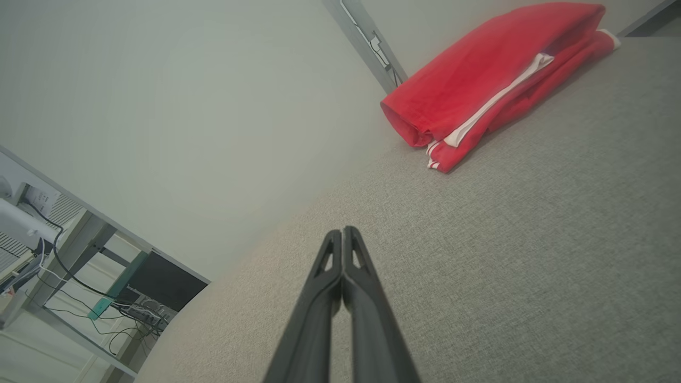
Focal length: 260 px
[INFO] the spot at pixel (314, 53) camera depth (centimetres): 67.9
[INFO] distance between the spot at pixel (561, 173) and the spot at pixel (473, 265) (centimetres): 10.1
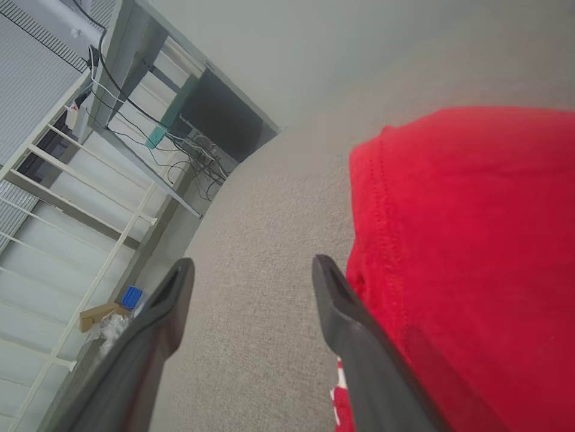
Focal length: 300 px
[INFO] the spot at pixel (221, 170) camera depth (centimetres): 147.9
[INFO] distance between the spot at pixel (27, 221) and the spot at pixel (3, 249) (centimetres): 21.5
